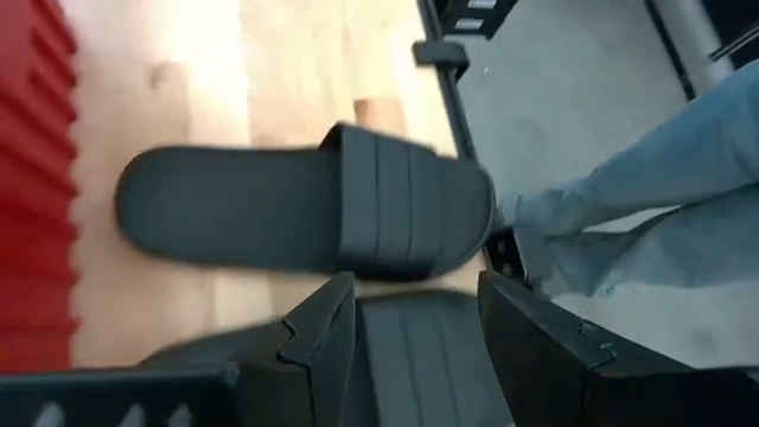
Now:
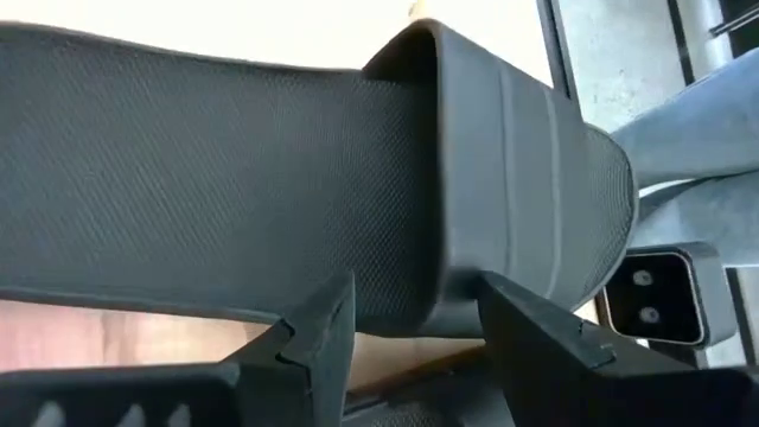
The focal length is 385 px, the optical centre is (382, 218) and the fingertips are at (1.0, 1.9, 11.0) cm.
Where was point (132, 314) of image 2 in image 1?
[214, 267]
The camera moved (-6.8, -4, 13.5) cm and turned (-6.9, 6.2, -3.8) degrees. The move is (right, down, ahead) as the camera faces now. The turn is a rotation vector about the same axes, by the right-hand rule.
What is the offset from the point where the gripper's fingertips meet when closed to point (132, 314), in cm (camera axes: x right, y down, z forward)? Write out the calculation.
Same point in image 1: (214, 267)
Lens distortion: small
With the camera's turn undone = (214, 267) rotated by (6.9, -6.2, 3.8) degrees = (162, 209)
Disparity in y = 209 - 314 = -105 px
Pixels from centre = 209 - 218 = -9 px
Depth = (focal length * move down - pixels from centre * move ahead) / disparity = (385 * (-4) - (-9) * 13.5) / (-105) = (-1540 - (-121.5)) / (-105) = -1418.5 / (-105) = 13.5 cm
Right of the camera = (x - centre x) * depth / focal length = (132 - 382) * 13.5 / 385 = -8.8 cm
Down from the camera = (y - centre y) * depth / focal length = (314 - 218) * 13.5 / 385 = 3.4 cm
Offset = (right, down, depth) - fingertips = (-8.8, 3.4, 13.5) - (1.0, 1.9, 11.0) = (-9.8, 1.5, 2.5) cm
If I closed now, would that point be between the fingertips? no
